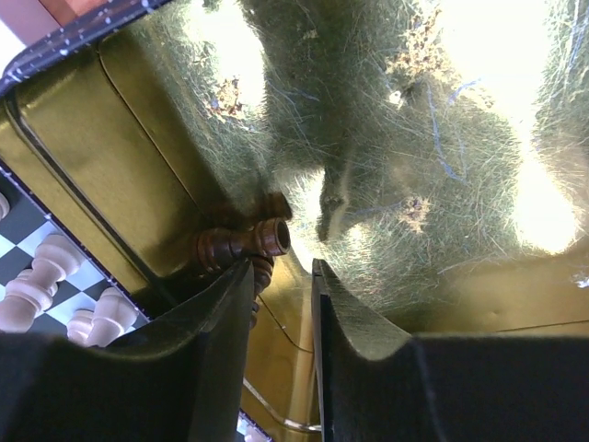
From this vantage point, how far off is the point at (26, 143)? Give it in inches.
3.6 inches
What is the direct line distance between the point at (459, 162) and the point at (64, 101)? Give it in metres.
0.114 metres
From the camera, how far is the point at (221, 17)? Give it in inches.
4.2 inches
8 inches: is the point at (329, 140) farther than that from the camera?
no
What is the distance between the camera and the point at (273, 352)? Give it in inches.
6.5 inches
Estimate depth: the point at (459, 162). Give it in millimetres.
125 millimetres
